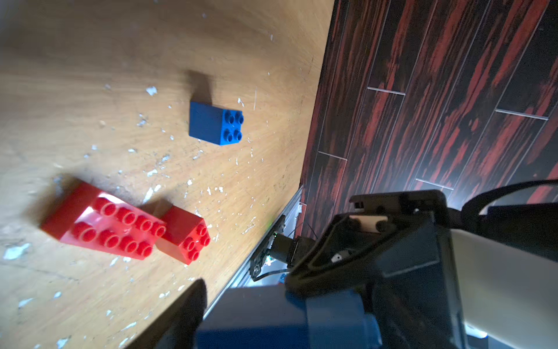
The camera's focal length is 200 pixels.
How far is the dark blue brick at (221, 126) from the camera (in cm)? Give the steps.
Actual span ≈ 5.0 cm
Edges: (190, 120), (241, 130)
Apparent span = √((241 - 190)² + (130 - 120)²) = 52 px
Distance from the camera = focal length × actual span / apparent span = 200 × 5.0 / 52 = 19.2 cm
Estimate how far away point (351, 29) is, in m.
0.60
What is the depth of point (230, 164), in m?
0.29
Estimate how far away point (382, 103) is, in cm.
63.2
